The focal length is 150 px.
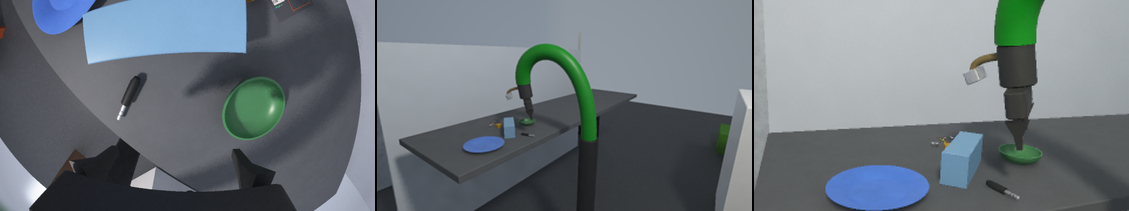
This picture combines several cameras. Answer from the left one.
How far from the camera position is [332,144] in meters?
0.26

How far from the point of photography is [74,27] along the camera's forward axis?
13.8 cm

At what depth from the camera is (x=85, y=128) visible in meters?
1.12

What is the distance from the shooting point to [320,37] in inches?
5.72

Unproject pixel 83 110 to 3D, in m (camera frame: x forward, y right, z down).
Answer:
(1.035, -0.897, 0.043)

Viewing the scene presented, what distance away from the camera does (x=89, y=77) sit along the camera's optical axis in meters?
0.17

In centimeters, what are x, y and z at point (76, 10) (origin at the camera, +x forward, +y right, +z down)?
(11.9, -14.2, -12.2)

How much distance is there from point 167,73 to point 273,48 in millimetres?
143

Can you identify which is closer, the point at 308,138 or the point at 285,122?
the point at 285,122

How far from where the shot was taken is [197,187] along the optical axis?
0.923 ft

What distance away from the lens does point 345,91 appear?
0.19 meters

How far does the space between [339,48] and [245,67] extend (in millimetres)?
218

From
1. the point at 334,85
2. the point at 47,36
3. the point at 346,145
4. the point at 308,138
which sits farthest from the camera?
the point at 346,145

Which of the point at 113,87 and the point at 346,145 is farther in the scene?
the point at 346,145

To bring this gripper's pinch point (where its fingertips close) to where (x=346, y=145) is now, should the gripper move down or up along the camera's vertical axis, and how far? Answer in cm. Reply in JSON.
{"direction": "down", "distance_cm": 9.6}

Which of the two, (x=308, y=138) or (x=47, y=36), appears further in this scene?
(x=308, y=138)

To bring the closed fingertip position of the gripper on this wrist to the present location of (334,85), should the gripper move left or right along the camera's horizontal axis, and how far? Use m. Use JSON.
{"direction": "right", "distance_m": 0.303}

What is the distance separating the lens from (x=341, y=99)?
19.4 centimetres

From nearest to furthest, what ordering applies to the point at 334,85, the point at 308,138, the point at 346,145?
1. the point at 334,85
2. the point at 308,138
3. the point at 346,145

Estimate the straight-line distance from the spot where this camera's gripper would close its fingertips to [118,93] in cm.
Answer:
11.8

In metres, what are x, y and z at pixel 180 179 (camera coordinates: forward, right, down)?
(0.267, -0.014, 0.149)

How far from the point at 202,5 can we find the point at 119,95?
0.15m

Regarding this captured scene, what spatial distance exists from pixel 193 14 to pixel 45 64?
1515mm

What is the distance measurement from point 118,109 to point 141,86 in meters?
0.05

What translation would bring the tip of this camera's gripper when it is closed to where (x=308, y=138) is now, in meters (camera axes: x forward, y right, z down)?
(0.110, 0.277, 0.029)

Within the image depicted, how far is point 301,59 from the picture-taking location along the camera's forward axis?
0.538ft

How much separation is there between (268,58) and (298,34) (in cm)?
6.7
